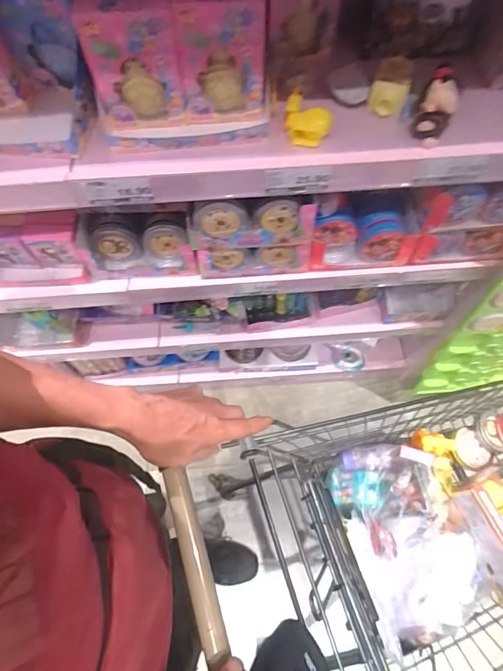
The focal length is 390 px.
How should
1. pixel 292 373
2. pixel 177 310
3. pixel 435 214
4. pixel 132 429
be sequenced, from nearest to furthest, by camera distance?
pixel 132 429
pixel 435 214
pixel 177 310
pixel 292 373

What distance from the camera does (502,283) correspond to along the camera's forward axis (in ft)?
2.515

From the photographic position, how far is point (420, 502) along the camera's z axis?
74.2 cm

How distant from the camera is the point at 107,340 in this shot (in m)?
1.050

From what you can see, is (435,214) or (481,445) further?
(481,445)

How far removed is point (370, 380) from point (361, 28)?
3.280ft

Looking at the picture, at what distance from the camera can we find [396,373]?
52.06 inches

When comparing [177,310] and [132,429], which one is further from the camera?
[177,310]

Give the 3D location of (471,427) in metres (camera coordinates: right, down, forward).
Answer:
(0.481, 0.201, 0.861)

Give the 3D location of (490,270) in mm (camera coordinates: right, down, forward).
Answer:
(493, -135, 813)

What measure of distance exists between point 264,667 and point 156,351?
794mm

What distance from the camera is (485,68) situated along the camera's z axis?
57.6 cm

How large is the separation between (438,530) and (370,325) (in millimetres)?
505

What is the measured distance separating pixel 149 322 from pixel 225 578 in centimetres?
74.5

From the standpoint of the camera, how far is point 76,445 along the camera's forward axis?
475 millimetres

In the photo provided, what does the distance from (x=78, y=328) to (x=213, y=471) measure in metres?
0.619

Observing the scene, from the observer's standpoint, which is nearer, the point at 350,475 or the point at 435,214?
the point at 435,214

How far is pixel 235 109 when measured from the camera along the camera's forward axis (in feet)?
1.889

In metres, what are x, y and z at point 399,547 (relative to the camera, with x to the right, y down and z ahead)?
(0.281, 0.400, 0.747)

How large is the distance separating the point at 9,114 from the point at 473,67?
70.8cm

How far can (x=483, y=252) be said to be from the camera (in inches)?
30.69

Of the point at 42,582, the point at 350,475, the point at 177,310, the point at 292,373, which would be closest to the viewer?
the point at 42,582

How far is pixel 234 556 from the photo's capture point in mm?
1127
